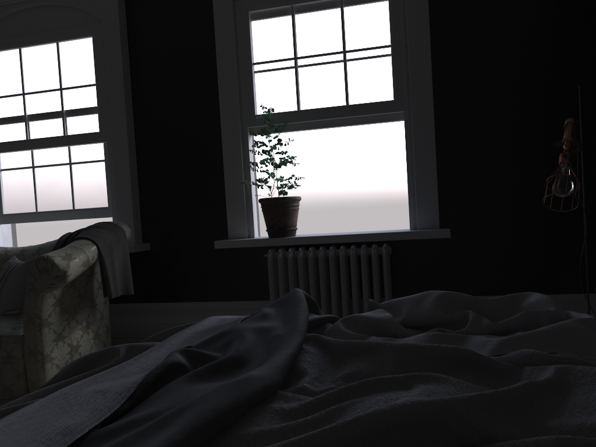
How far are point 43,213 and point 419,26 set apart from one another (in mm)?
3959

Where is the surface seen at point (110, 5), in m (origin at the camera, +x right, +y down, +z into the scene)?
(-1.74, -2.12, 4.79)

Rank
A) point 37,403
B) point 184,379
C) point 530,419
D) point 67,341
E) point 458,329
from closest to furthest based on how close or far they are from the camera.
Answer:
point 530,419 → point 37,403 → point 184,379 → point 458,329 → point 67,341

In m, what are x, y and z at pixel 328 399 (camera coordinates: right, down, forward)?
(0.07, 0.37, 1.14)

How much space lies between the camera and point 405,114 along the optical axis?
4276mm

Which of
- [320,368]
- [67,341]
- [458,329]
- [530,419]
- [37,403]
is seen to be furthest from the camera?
[67,341]

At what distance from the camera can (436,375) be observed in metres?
1.18

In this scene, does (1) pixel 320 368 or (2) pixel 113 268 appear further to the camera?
(2) pixel 113 268

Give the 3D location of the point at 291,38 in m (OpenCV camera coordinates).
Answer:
(-0.06, -1.69, 4.48)

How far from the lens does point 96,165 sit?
16.5 ft

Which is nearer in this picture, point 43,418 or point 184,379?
point 43,418

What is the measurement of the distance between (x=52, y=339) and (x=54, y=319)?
133 millimetres

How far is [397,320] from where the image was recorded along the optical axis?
1.77m

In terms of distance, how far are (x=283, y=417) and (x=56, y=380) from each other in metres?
0.84

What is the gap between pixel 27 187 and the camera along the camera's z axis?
5227 millimetres

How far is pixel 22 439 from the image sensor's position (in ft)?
3.00

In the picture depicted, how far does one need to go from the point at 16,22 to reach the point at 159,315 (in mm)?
3214

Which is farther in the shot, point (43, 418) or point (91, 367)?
point (91, 367)

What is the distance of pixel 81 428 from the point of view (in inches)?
39.5

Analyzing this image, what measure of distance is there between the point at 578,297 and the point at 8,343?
424 centimetres

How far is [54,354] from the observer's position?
3.44 metres

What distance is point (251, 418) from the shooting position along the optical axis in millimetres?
1064

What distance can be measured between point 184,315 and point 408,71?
2.98 meters
